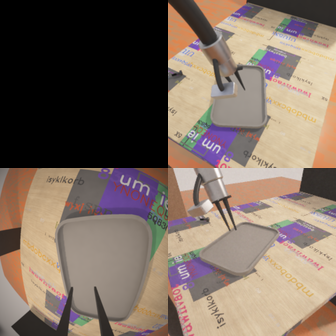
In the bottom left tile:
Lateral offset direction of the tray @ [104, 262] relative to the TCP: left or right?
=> Right, no doubt.
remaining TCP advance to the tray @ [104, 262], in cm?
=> About 7.6cm.
